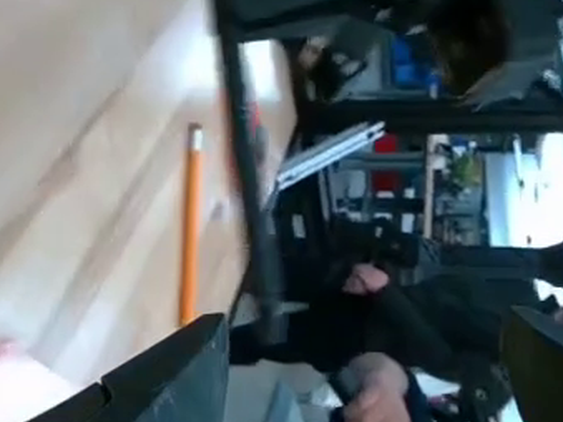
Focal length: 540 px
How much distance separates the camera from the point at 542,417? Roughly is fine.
roughly 3 in
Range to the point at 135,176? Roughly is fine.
roughly 12 in
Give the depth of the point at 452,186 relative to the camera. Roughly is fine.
roughly 183 in
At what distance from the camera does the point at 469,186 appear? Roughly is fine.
roughly 186 in
